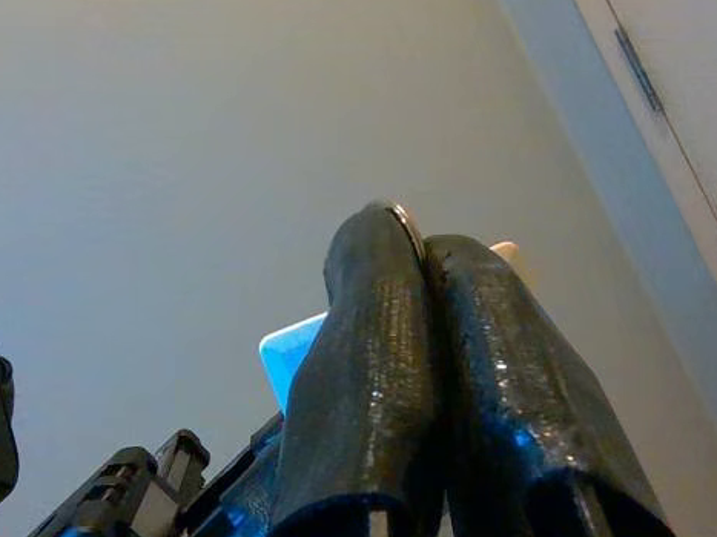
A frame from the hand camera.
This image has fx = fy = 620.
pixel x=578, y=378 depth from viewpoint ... 6 cm
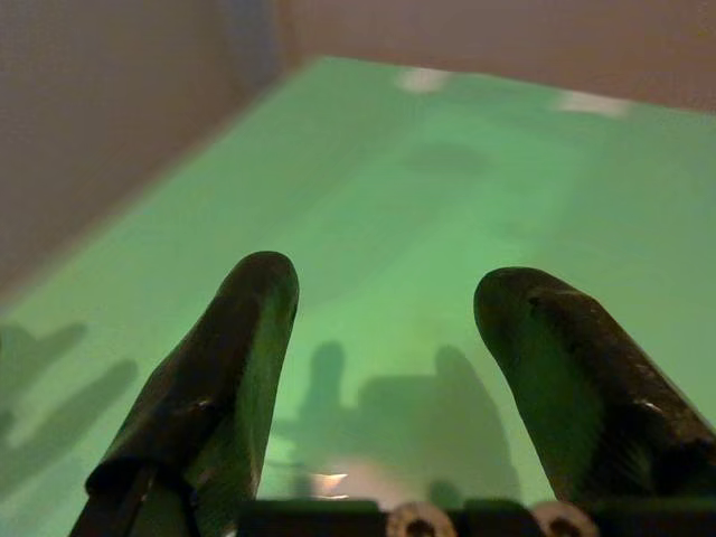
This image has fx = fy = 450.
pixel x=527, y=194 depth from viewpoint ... 28 cm
